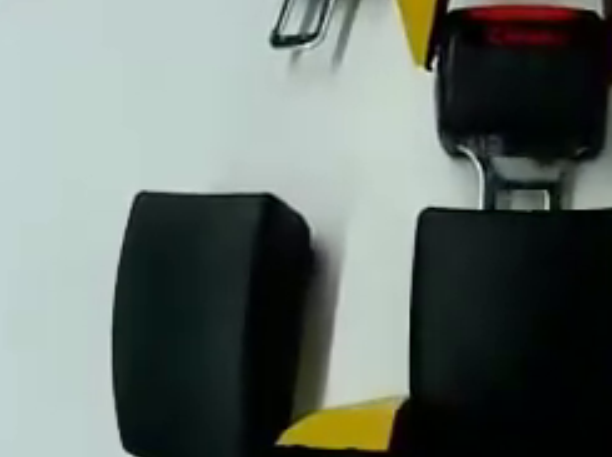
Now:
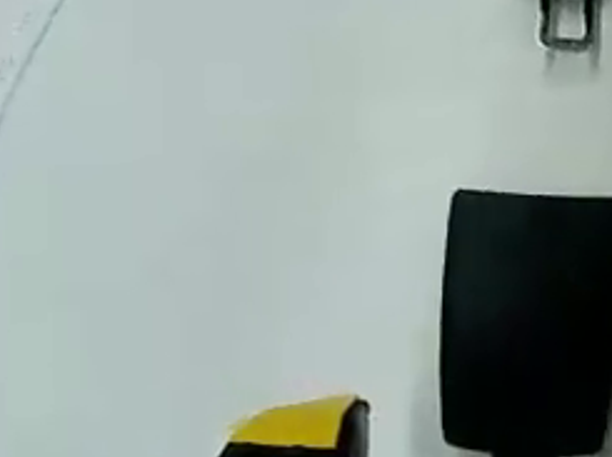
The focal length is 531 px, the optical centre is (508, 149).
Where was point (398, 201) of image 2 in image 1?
hidden
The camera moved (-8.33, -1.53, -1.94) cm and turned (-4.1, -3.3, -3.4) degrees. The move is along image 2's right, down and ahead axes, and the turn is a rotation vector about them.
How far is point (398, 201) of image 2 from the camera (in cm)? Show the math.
In image 1: hidden, so can't triangulate
Depth by eye ~ 18.1 cm
